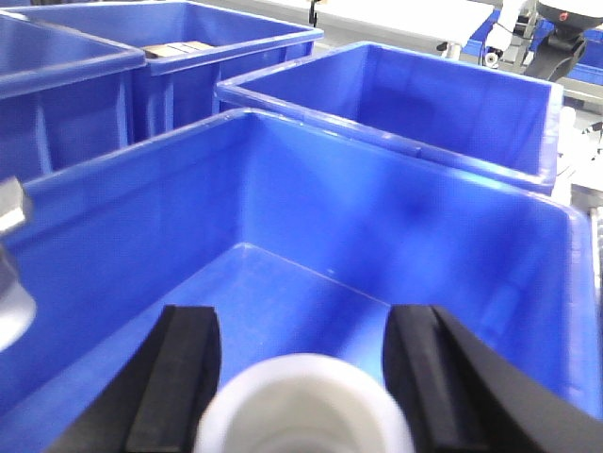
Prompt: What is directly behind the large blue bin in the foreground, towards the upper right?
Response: Another blue bin

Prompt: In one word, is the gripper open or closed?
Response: Open

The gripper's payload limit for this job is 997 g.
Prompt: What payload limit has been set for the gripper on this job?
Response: 997 g

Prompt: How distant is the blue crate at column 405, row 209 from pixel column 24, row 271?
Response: Around 29.8cm, point to point.

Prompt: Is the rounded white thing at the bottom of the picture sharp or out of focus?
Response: Out of focus

